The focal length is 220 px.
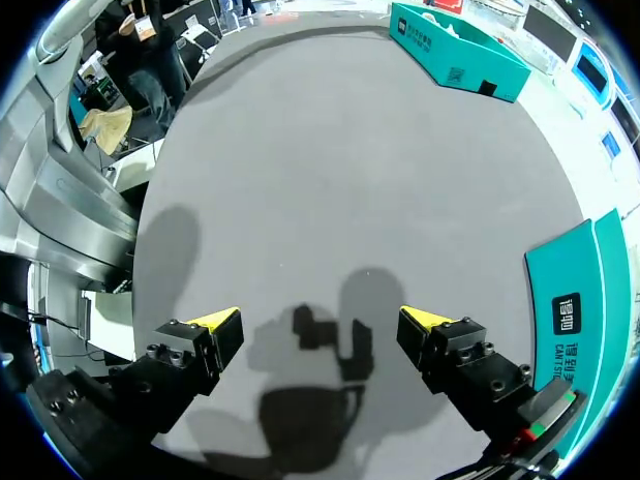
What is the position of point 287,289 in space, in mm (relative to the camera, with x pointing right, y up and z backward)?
(-36, -55, -242)

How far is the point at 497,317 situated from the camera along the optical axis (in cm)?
20.8

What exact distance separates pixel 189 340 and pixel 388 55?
0.663 meters

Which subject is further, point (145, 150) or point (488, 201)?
point (145, 150)

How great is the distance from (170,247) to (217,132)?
0.715 feet

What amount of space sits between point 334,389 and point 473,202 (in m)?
0.307

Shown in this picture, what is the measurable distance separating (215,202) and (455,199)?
0.340 m

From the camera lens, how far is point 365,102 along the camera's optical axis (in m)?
0.333

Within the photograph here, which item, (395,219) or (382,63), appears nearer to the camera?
(395,219)

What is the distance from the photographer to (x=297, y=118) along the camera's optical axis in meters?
0.327

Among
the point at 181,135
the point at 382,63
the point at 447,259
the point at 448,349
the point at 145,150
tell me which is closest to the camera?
the point at 448,349

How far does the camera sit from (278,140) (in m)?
0.313

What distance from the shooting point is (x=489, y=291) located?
22.0cm

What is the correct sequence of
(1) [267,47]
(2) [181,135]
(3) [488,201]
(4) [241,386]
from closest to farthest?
(4) [241,386] → (3) [488,201] → (2) [181,135] → (1) [267,47]

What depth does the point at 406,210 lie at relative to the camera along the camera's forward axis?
26.3 centimetres

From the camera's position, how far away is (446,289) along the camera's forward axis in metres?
0.228

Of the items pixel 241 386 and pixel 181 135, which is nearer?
pixel 241 386

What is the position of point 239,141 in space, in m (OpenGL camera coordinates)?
(-0.134, 0.162, -0.319)

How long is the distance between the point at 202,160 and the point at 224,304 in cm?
23.8

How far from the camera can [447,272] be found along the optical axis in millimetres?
234

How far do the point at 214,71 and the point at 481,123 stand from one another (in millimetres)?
684

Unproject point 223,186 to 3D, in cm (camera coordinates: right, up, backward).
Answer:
(-14.0, 7.7, -29.2)

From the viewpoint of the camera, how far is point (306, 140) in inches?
12.16
